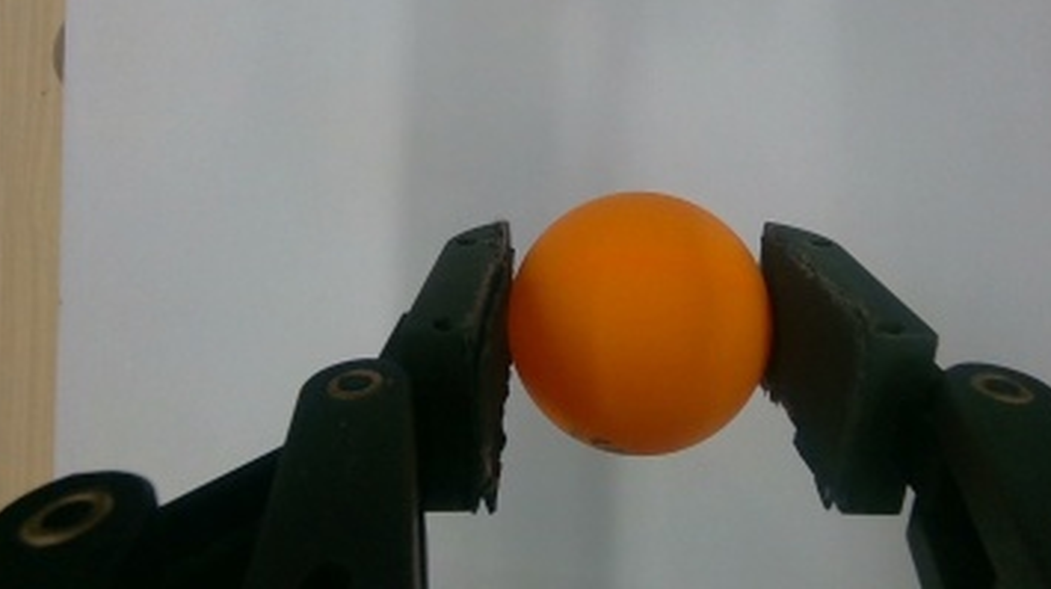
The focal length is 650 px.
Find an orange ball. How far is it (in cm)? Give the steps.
Position in the image: (638, 318)
Endpoints: (639, 193), (639, 454)
Apparent size = 454 - 193 = 261 px
Real size ≈ 3.4 cm
Distance from the camera = focal length * real size / apparent size = 650 * 3.4 / 261 = 8.5 cm
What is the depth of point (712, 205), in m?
0.267
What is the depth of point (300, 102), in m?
0.321
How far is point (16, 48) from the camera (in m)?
0.387
